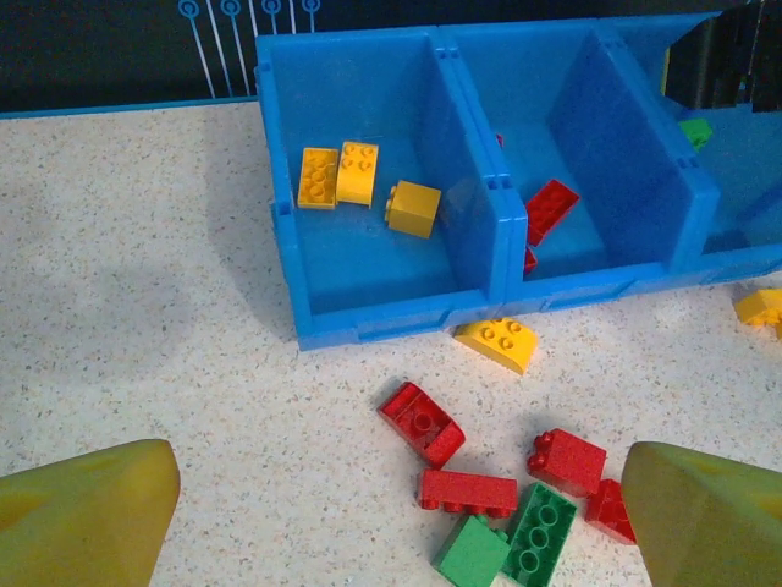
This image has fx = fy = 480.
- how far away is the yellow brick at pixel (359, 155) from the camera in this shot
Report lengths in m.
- Around 0.420 metres
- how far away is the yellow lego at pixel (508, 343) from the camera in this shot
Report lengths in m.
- Around 0.378 metres
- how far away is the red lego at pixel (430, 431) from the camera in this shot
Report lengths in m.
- Around 0.348 metres
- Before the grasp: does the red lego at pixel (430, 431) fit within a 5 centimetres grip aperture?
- Yes
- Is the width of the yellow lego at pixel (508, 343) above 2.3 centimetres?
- Yes
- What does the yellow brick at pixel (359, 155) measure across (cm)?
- Around 3.1 centimetres
